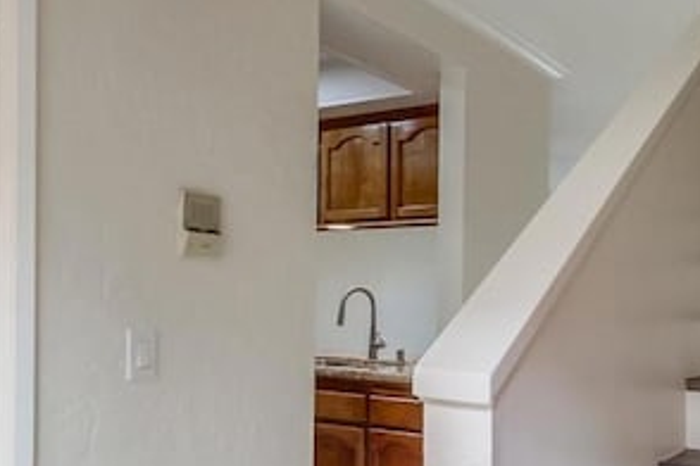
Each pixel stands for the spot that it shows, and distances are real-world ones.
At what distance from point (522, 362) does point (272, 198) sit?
4.33 feet

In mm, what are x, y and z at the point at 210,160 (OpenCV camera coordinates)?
(-362, -188, 2169)

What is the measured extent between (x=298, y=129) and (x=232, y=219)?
391 millimetres

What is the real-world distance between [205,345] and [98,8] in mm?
862

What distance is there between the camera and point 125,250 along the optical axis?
1950mm

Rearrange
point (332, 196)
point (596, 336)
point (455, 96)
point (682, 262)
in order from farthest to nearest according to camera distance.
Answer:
point (332, 196) > point (455, 96) > point (682, 262) > point (596, 336)

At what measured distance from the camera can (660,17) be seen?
3.11m

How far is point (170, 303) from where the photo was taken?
2042 millimetres

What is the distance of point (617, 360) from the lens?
144 cm

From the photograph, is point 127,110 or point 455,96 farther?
point 455,96

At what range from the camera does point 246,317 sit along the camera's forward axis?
88.3 inches

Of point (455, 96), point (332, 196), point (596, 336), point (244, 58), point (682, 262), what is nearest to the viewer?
point (596, 336)

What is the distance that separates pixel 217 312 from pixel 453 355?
116 cm

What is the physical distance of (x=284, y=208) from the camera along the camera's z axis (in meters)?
2.38

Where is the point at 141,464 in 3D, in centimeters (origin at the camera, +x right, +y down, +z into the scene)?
(-50, 57, 195)

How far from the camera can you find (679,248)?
5.69 ft

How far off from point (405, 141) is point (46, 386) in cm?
289

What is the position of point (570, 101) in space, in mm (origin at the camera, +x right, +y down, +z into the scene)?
(1198, -710, 4176)

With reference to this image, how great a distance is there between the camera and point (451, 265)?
328cm

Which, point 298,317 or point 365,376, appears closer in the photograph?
point 298,317

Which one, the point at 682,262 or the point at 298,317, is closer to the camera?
the point at 682,262

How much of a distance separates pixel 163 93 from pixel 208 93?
0.15 metres

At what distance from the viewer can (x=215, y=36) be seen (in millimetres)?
2197
